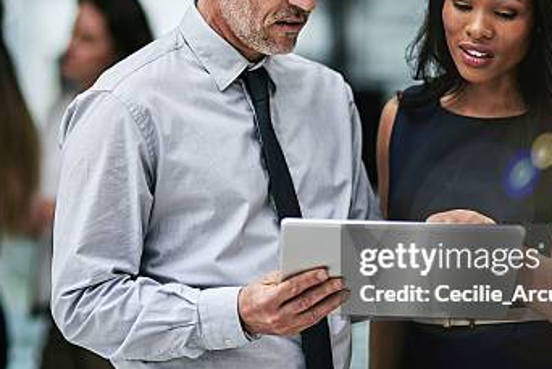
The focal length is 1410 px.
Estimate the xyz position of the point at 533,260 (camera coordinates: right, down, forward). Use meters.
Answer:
(0.35, 0.10, 1.94)

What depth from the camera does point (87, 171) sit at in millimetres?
1824

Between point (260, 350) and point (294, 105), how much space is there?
1.15 ft

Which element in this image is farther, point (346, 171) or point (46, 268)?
point (46, 268)

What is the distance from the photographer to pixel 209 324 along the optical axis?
178cm

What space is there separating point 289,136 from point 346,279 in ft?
0.98

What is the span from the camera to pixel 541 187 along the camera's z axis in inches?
78.2

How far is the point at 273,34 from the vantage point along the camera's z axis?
1850mm

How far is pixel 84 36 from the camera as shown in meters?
3.32

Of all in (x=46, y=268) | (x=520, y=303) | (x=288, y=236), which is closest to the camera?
(x=288, y=236)

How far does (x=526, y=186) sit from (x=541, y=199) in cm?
3

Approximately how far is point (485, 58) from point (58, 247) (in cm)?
64

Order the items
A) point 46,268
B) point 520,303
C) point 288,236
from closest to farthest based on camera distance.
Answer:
point 288,236 < point 520,303 < point 46,268

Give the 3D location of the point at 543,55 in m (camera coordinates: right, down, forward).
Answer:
(0.37, -0.18, 1.94)

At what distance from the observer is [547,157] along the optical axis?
1.98m

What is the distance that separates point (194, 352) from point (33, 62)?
4437 millimetres

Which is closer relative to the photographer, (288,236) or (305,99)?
(288,236)

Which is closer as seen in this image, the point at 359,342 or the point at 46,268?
the point at 359,342

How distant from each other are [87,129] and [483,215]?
0.57 metres

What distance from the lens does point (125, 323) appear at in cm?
181

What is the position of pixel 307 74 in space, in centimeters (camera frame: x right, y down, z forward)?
(5, -16, 204)

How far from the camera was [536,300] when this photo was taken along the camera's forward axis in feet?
6.44

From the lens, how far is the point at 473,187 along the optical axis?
6.60 feet
